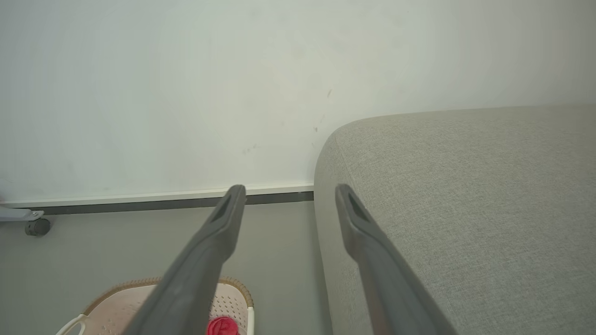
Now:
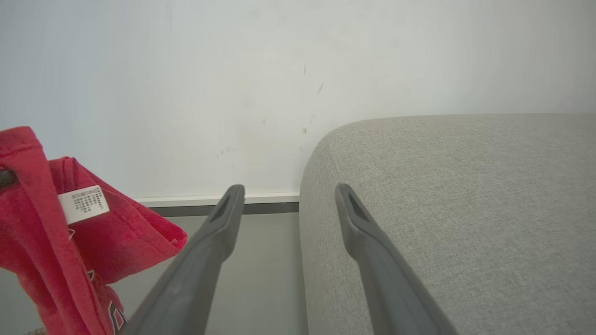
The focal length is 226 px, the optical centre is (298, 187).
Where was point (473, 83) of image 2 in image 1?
[456, 83]
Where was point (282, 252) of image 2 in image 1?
[300, 233]
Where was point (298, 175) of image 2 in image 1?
[310, 167]
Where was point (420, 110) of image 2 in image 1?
[412, 108]
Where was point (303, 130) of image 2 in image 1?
[314, 129]
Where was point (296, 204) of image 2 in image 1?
[311, 193]
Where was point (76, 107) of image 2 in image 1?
[129, 118]
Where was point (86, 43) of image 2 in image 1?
[140, 67]
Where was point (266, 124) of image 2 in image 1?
[283, 126]
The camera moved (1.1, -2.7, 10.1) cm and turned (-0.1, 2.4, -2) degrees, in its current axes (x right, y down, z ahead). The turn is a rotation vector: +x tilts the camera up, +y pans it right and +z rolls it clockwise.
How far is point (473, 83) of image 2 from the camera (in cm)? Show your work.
Same point in image 1: (456, 83)
Lens distortion: too large to triangulate
Depth ~ 44.9 cm
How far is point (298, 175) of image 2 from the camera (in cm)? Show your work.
Same point in image 1: (310, 167)
Lens distortion: small
Corrected for the turn = (310, 167) rotated by (0.1, -2.4, 2) degrees = (301, 167)
Shift in y = 167 - 175 = -8 px, too small to triangulate
Depth ~ 56.7 cm
